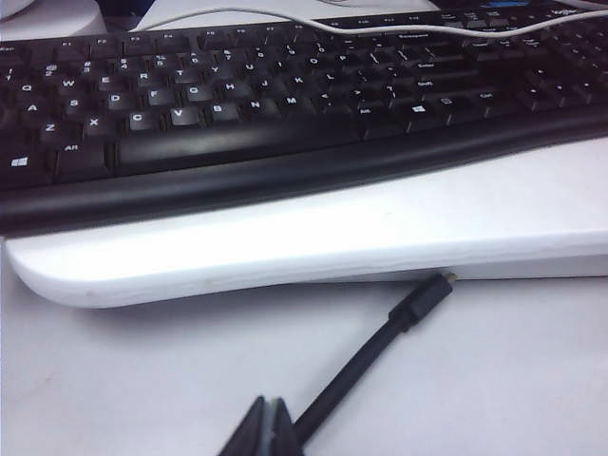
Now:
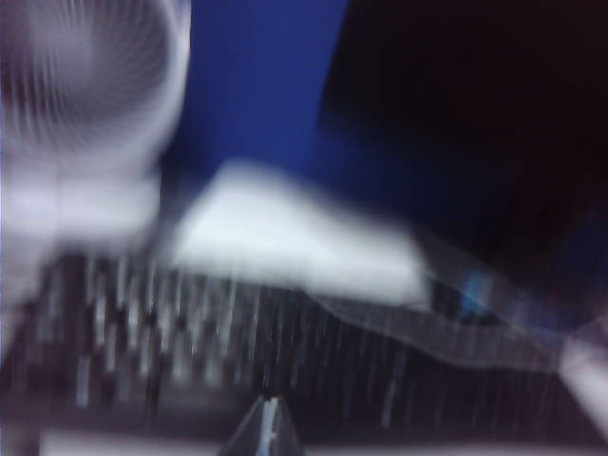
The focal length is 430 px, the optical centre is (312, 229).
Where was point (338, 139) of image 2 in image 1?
out of view
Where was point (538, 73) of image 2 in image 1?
out of view
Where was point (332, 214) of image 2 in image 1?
out of view
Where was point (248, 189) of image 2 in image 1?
out of view
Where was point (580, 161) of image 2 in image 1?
out of view
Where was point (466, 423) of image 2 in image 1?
[526, 123]
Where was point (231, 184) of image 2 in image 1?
out of view
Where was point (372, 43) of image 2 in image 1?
out of view
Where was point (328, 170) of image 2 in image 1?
out of view
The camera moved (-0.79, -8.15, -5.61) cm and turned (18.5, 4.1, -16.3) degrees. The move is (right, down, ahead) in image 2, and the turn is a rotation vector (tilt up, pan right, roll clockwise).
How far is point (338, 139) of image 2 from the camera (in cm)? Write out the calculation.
Same point in image 1: out of view, so can't triangulate
Depth by eye ~ 58.7 cm
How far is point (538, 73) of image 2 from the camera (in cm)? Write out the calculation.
Same point in image 1: out of view, so can't triangulate
Depth by eye ~ 43.4 cm
